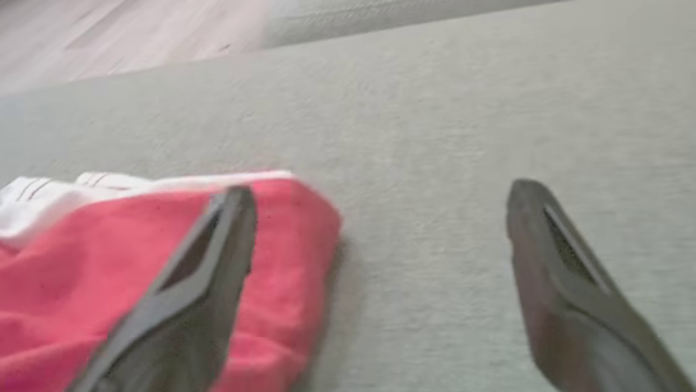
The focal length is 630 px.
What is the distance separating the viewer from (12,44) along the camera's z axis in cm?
198.1

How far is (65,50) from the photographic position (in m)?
1.79

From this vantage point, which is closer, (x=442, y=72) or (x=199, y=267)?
(x=199, y=267)

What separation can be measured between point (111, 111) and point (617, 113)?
289 millimetres

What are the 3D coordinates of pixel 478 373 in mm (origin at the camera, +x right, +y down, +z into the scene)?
(36, 49, 177)

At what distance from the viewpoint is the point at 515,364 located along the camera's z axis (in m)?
0.18

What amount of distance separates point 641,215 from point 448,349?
0.08 m

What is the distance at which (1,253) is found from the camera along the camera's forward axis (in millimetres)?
210

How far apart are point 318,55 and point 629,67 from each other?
0.19 metres

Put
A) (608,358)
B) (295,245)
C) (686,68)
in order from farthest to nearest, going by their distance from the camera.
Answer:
(686,68)
(295,245)
(608,358)

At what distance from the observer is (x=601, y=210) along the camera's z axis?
21.2 cm

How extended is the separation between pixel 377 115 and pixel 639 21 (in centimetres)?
15.2

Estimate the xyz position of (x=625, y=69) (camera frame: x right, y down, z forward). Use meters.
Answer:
(0.127, -0.058, 0.280)

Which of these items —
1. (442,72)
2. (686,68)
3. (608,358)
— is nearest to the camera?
(608,358)

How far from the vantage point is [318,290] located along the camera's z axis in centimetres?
20.1

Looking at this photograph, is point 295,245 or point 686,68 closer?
point 295,245

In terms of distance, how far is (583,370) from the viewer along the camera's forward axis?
0.248ft

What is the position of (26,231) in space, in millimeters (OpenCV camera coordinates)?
(-108, 12, 216)

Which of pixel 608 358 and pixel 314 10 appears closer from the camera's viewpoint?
pixel 608 358

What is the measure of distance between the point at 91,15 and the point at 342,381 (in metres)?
2.09

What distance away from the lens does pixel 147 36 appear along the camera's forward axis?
5.604ft

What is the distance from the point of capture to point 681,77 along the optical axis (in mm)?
263

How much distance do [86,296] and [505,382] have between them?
127mm
